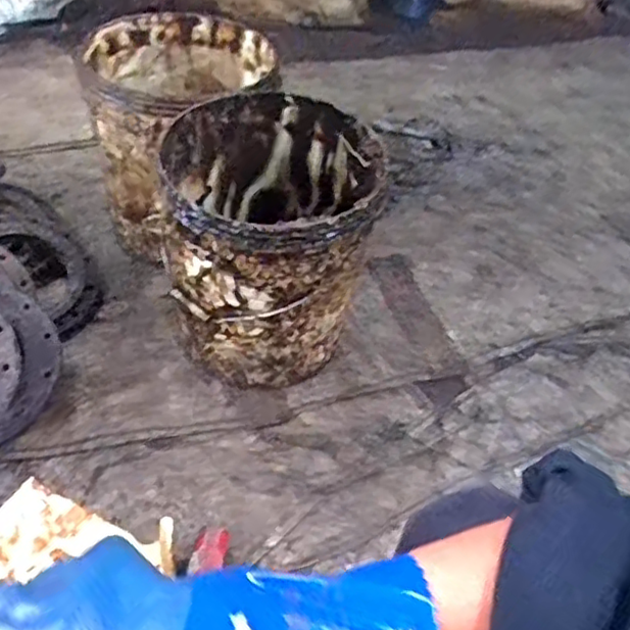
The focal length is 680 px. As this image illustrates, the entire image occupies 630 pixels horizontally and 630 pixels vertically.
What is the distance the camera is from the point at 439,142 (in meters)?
1.357

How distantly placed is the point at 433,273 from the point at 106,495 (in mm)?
599

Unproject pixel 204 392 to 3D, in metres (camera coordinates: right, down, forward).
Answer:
(-0.159, 0.112, 0.981)

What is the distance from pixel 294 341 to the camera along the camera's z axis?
91.6cm

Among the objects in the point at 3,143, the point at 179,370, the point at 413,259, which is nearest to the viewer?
the point at 179,370

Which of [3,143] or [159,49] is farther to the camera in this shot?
[3,143]

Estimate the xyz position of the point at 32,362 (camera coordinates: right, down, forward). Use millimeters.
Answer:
(-378, 64, 910)

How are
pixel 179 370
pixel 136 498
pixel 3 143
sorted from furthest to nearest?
pixel 3 143
pixel 179 370
pixel 136 498

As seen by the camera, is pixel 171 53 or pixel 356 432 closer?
pixel 356 432

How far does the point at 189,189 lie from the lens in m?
0.965

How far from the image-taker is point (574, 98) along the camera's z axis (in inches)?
55.04

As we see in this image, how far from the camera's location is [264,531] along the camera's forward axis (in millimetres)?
844

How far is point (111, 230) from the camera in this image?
1.164 meters

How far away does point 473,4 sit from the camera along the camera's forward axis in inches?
65.39

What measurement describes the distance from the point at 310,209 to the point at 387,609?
0.824 meters

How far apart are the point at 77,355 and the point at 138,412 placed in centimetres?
14.6

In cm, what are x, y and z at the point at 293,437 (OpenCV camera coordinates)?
(-3.0, 16.9, 93.6)

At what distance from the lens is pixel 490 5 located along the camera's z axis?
62.93 inches

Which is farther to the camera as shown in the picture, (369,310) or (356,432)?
(369,310)

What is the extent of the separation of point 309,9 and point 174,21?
73.9cm

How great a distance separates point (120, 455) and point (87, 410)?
0.273ft

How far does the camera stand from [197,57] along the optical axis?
3.891 feet

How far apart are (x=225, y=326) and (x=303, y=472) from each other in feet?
0.720
